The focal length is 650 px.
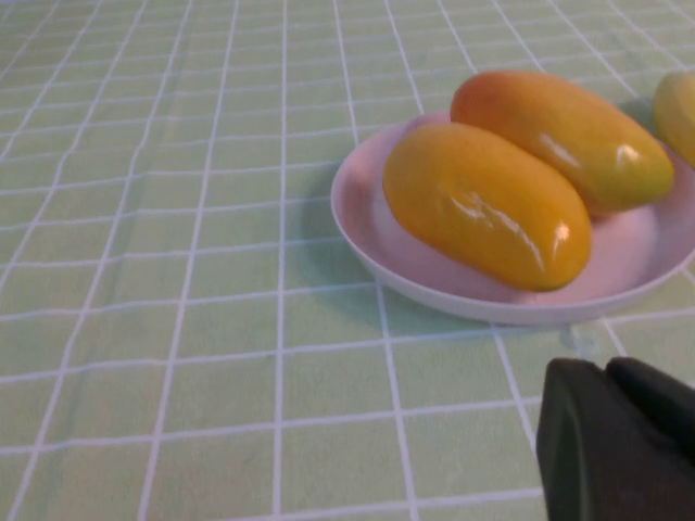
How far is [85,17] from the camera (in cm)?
68.4

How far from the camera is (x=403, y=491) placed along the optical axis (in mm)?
238

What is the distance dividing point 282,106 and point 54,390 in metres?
0.276

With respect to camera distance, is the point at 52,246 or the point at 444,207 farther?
the point at 52,246

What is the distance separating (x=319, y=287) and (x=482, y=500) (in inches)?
5.28

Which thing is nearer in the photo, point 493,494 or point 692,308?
point 493,494

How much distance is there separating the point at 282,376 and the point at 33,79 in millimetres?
426

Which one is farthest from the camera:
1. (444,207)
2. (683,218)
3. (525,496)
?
(683,218)

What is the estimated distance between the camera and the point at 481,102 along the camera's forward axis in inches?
13.88

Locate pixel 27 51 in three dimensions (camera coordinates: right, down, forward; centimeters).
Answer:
(-29.7, -20.6, 62.3)

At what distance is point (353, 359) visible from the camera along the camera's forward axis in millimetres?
288

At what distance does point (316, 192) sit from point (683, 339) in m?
0.211

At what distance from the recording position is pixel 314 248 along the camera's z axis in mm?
353

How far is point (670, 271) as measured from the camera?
0.940 feet

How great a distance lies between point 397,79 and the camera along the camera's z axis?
50.9 centimetres

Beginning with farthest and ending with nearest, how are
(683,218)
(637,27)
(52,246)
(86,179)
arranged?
(637,27)
(86,179)
(52,246)
(683,218)

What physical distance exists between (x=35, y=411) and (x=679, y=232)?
0.308 m

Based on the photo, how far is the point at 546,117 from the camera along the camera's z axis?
0.325m

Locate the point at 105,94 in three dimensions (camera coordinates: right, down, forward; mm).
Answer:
(-190, -140, 530)

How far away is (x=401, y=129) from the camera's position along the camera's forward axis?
0.405 m

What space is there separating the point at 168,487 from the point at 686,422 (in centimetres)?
20.4

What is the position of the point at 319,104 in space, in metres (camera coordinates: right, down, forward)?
(-0.017, -0.122, 0.486)

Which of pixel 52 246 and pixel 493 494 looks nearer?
pixel 493 494
